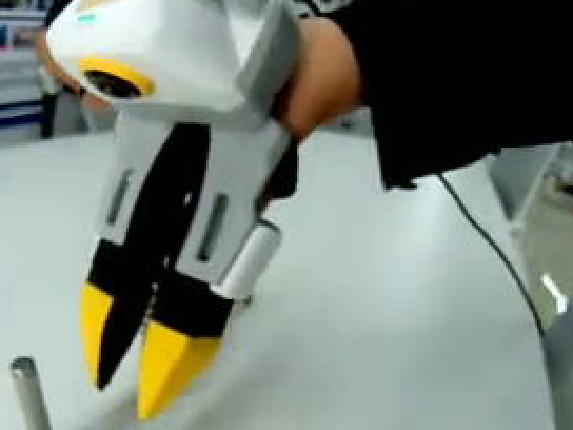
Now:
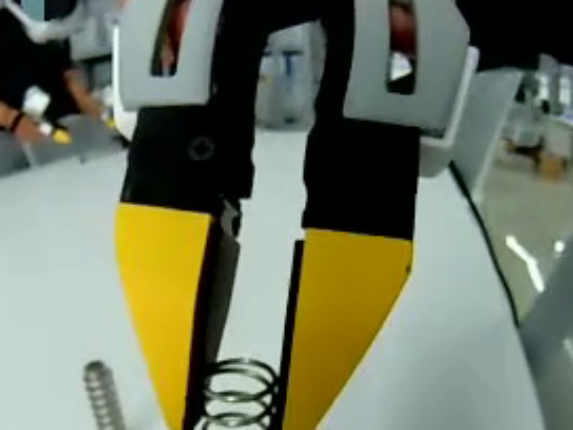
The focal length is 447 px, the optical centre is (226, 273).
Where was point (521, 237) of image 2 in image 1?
[555, 274]
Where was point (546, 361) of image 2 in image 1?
[563, 373]
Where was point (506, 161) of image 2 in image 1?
[553, 198]
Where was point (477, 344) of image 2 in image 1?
[500, 345]
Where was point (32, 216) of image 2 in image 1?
[89, 174]
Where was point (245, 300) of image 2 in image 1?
[289, 273]
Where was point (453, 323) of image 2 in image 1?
[481, 324]
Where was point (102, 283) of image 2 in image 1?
hidden
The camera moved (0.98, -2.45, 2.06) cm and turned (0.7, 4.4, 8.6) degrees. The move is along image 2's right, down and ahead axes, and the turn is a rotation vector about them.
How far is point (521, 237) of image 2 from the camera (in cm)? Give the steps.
Same point in image 1: (555, 274)
Lens distortion: too large to triangulate
Estimated depth ~ 230.7 cm
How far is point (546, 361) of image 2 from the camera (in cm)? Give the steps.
Same point in image 1: (563, 373)
Lens distortion: too large to triangulate
Estimated depth ~ 27.6 cm
